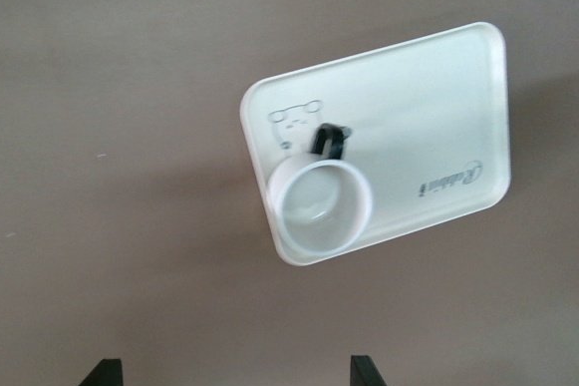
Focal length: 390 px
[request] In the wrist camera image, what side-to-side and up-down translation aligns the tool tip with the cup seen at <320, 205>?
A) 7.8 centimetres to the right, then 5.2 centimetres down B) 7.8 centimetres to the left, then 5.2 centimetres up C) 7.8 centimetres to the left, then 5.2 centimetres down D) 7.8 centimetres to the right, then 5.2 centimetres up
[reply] D)
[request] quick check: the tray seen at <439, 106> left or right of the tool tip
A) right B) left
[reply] A)
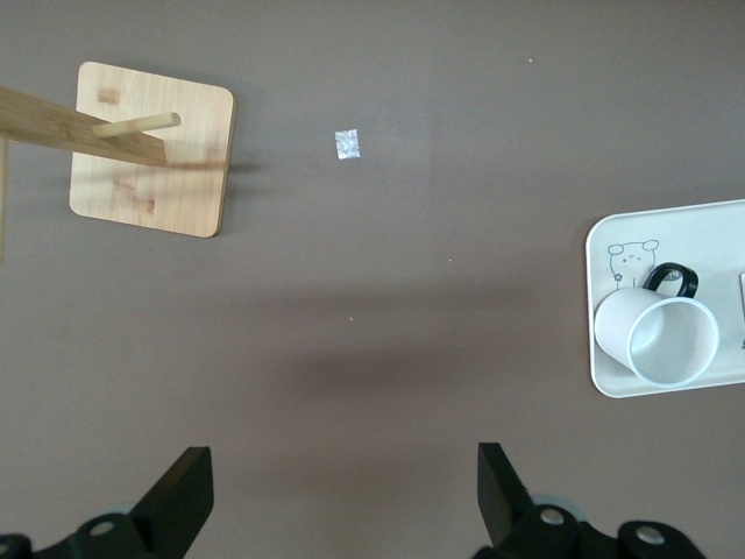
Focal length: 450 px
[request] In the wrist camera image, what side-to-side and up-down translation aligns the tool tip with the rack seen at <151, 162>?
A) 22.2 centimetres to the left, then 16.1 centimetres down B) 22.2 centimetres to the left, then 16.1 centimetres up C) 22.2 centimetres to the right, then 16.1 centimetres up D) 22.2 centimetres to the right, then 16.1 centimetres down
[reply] B)
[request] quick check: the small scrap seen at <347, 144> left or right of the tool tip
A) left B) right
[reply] A)
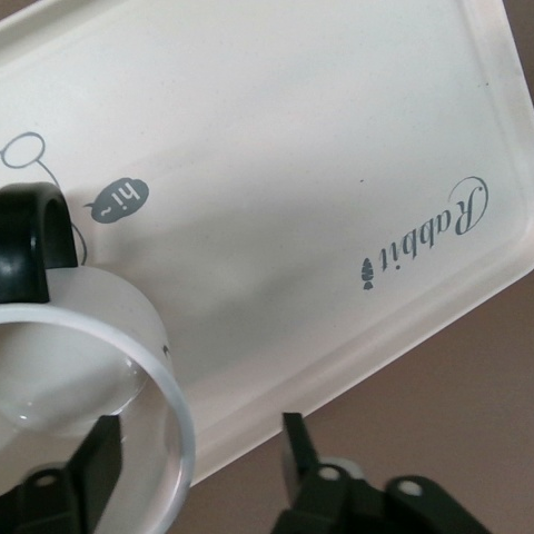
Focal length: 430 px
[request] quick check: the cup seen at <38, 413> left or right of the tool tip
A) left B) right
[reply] A)
